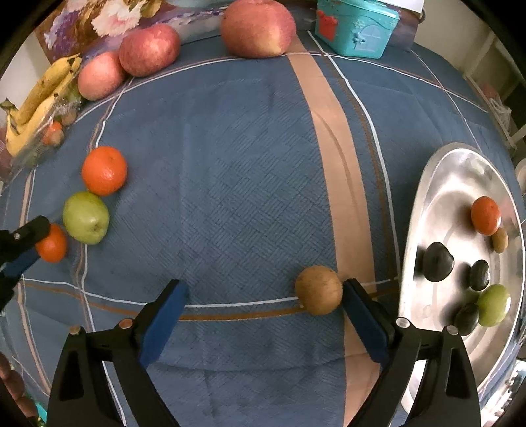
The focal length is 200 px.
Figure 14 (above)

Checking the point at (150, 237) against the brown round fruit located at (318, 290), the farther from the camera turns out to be the point at (150, 237).
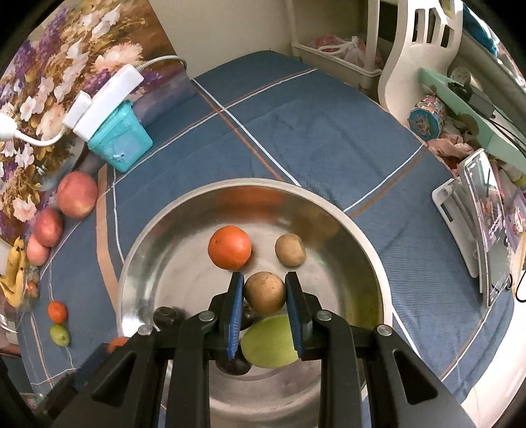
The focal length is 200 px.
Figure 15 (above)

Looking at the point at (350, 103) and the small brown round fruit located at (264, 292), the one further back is the point at (350, 103).
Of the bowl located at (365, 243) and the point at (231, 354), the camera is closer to the point at (231, 354).
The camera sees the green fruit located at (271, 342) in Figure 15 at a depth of 4.6 inches.
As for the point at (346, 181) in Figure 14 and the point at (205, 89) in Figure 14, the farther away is the point at (205, 89) in Figure 14.
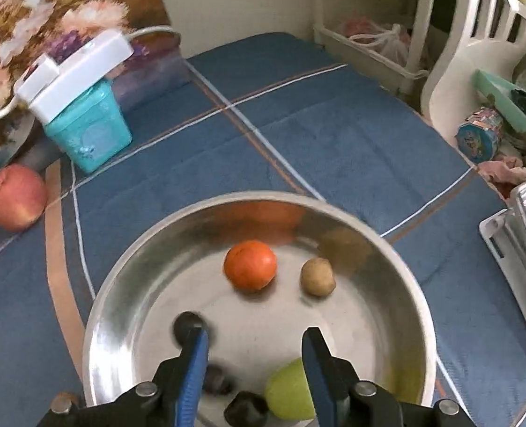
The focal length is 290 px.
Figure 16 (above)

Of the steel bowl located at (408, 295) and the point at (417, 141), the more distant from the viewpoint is the point at (417, 141).
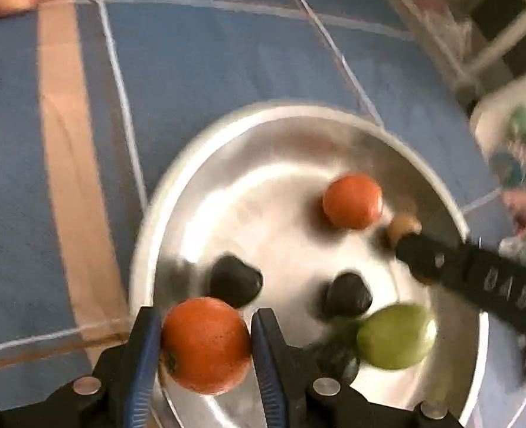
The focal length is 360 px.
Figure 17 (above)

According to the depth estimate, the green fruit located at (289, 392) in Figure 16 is 5.4 inches from the camera.
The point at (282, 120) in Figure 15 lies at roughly 9.0 inches from the camera.
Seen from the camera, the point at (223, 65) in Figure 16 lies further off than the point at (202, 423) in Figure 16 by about 8.8 inches.
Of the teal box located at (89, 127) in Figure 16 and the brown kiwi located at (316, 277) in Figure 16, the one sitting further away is the teal box.
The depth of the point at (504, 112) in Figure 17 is 14.8 inches.
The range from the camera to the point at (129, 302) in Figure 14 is 4.4 inches.
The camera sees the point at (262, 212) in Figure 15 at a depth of 6.9 inches.
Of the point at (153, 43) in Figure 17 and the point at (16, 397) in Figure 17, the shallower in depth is the point at (16, 397) in Figure 17.
